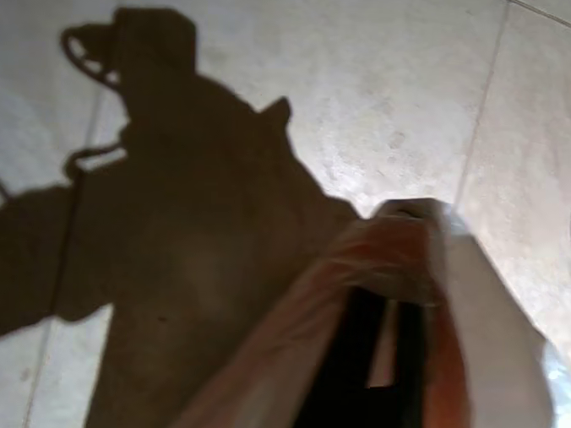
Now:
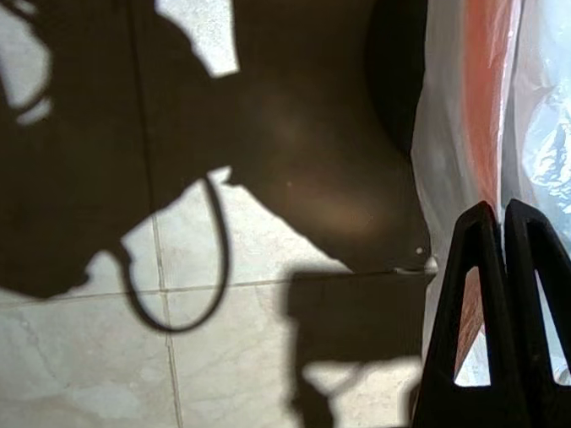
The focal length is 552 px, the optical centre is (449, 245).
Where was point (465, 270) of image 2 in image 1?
on the gripper
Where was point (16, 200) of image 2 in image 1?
out of view
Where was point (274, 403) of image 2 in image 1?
out of view
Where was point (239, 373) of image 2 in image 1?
out of view
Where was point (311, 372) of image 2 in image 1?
out of view
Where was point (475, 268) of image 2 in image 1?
on the gripper
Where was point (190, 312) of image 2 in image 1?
out of view
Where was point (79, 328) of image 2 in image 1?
out of view
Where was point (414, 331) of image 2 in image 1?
out of view
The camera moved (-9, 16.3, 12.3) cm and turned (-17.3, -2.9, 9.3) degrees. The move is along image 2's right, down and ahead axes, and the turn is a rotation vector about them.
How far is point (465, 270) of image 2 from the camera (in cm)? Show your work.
Same point in image 1: it moves with the camera, so can't triangulate
Estimated depth ≈ 11.7 cm
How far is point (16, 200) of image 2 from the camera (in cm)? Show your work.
Same point in image 1: out of view, so can't triangulate
Estimated depth ≈ 34.9 cm
